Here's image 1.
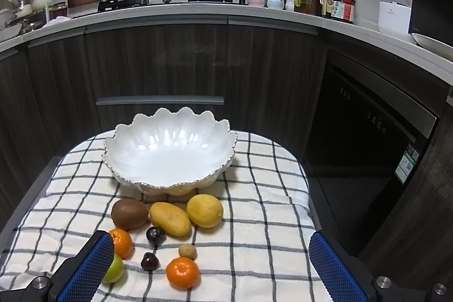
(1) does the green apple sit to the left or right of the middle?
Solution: left
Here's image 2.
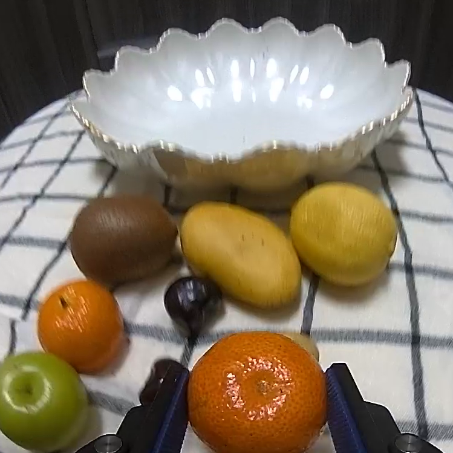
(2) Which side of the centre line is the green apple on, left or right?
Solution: left
